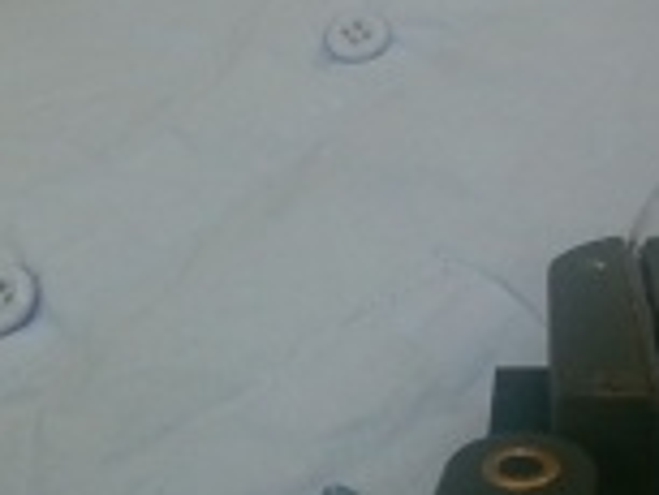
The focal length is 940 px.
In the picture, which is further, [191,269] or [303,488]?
[191,269]

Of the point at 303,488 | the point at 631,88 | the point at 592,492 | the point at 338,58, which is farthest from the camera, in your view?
the point at 338,58

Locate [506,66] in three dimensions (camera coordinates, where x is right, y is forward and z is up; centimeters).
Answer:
(3.2, 16.9, 3.3)

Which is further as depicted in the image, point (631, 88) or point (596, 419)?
point (631, 88)

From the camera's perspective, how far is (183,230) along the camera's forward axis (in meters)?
0.166

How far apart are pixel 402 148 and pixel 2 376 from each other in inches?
2.83

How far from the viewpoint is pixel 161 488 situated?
142 mm

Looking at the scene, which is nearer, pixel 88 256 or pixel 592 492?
pixel 592 492

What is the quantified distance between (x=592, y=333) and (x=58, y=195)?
0.383ft

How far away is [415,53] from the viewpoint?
17.5 cm

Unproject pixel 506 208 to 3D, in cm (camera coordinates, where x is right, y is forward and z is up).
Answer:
(2.9, 15.3, 0.6)

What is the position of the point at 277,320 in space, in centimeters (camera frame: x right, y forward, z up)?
(-0.7, 15.2, -1.1)

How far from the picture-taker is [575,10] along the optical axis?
0.171 m

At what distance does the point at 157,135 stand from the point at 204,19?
0.099 feet

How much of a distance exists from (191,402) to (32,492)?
0.98 inches

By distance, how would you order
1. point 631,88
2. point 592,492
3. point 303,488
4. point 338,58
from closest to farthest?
point 592,492, point 303,488, point 631,88, point 338,58

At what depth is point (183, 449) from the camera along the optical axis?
145mm

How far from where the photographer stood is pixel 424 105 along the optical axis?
16.8cm

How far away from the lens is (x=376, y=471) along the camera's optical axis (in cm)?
13.4

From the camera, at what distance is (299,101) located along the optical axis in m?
0.175

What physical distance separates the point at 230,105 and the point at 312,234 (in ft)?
0.113

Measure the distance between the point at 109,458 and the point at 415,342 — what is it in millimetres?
47

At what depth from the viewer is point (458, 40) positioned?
175 millimetres
